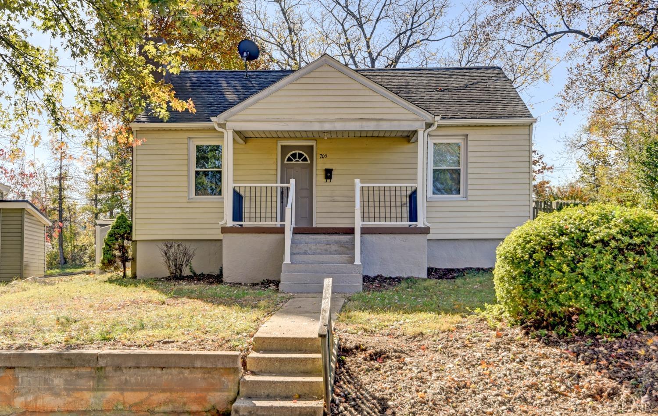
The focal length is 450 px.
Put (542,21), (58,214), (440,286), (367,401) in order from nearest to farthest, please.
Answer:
(367,401)
(440,286)
(542,21)
(58,214)

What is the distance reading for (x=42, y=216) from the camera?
55.4ft

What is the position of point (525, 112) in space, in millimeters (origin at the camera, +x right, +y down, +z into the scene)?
(4529, -2211, 10469)

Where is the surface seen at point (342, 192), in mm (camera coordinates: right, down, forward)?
(327, -374, 10766)

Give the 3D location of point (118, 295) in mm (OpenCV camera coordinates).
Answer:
(-3523, 1466, 7602)

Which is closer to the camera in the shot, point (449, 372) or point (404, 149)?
point (449, 372)

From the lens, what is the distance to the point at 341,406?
3.77 m

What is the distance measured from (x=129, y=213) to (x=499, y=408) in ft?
71.2

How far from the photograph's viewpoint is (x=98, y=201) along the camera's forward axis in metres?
24.5

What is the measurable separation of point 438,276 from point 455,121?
3549 millimetres

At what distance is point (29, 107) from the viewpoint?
24.5 ft

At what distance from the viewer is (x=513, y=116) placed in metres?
10.3

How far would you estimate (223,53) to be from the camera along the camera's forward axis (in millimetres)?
18609

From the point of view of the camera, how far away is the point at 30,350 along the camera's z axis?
162 inches

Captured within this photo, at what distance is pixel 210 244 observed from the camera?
10727 millimetres

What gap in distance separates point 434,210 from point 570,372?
6722 millimetres

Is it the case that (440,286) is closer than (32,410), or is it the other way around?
(32,410)

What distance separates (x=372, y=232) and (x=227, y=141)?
11.3 ft

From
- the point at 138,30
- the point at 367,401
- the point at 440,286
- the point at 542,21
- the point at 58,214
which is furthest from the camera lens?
the point at 58,214

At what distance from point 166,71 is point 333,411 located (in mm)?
10324

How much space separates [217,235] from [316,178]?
2.67m

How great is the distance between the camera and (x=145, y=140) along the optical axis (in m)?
10.6

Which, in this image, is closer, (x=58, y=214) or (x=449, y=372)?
(x=449, y=372)
